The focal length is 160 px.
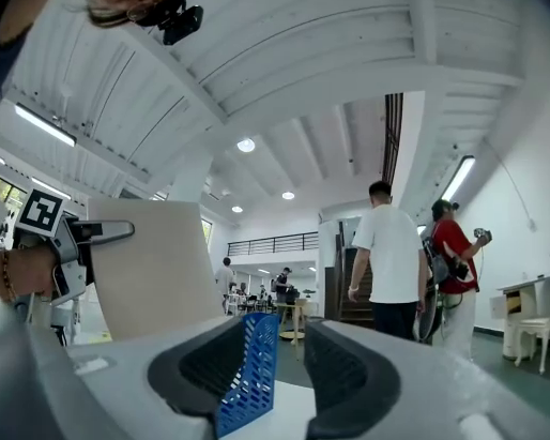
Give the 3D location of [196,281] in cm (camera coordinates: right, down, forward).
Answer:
(-17.2, 13.0, 31.5)

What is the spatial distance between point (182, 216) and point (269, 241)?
731.0cm

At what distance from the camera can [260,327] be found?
1.304 feet

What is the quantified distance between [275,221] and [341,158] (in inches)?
164.95

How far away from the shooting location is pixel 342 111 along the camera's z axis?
15.188 feet

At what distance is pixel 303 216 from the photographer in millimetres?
7538

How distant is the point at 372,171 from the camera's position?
690.6 cm

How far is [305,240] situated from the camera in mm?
6979

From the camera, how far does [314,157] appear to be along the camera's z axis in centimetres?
657.3

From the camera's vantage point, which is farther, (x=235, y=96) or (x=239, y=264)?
(x=239, y=264)

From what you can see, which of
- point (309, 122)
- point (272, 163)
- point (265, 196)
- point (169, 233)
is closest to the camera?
point (169, 233)

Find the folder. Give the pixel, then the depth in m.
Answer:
(150, 267), 0.241 m

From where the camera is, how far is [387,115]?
7.605 ft

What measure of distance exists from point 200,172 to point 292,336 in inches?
98.11

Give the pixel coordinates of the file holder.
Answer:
(248, 385)

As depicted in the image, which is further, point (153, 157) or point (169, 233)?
point (153, 157)

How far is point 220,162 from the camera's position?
6503 millimetres

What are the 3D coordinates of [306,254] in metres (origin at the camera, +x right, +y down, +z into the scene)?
(1.353, 1.453, 6.715)

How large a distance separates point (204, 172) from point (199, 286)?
1720 millimetres
